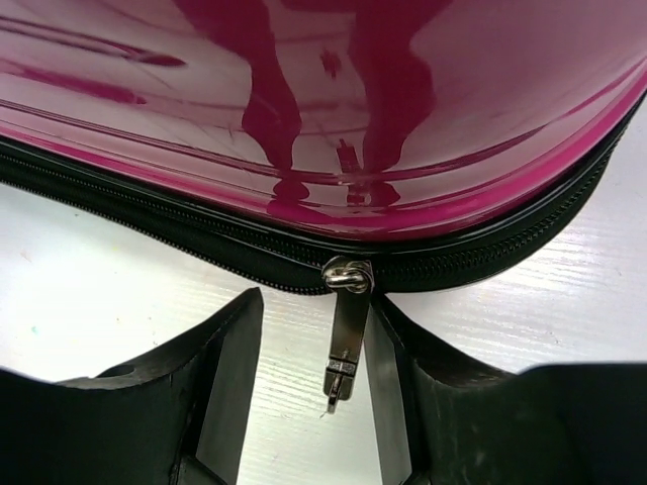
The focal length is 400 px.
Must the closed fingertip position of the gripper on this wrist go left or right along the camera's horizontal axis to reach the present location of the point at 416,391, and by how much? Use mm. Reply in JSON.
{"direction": "right", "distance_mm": 22}

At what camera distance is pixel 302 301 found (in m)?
0.243

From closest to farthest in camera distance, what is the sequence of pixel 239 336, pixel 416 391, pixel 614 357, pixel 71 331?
1. pixel 416 391
2. pixel 239 336
3. pixel 614 357
4. pixel 71 331

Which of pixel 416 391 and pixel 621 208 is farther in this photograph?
pixel 621 208

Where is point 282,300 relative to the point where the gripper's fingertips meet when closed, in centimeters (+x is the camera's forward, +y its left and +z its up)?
(9.7, 1.9, -1.2)

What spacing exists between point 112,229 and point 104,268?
2.8cm

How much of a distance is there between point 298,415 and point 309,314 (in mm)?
59

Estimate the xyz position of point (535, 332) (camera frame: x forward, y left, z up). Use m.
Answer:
(0.213, -0.117, -0.045)

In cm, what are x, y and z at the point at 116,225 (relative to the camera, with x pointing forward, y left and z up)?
(28.1, 14.6, 1.8)

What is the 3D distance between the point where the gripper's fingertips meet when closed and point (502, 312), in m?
0.128

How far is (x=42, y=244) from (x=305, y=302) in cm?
20.7

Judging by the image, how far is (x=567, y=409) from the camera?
0.031 metres

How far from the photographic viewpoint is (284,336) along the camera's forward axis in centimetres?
24.2

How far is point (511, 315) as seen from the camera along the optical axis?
0.712 feet

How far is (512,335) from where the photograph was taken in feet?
0.705

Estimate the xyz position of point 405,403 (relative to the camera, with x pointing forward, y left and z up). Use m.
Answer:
(0.076, -0.016, -0.029)

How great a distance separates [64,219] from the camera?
0.958 feet

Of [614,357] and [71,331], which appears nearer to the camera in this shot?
[614,357]

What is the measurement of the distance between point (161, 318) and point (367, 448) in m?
0.153

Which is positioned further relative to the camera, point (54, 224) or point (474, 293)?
point (54, 224)

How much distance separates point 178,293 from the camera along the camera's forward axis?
262 millimetres

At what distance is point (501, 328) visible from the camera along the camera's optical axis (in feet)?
0.711

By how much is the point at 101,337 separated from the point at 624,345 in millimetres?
316

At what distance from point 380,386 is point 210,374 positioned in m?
0.048

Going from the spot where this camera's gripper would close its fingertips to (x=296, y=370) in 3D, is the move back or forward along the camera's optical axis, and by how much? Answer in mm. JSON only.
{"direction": "forward", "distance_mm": 88}

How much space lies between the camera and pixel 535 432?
36 millimetres

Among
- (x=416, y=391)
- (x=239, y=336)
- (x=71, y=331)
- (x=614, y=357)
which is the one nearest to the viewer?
(x=416, y=391)
